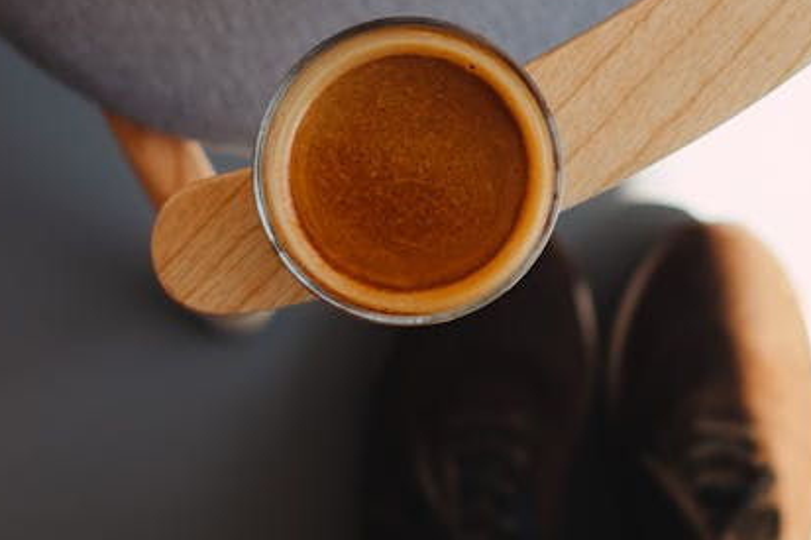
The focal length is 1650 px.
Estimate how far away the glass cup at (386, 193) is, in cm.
52.1
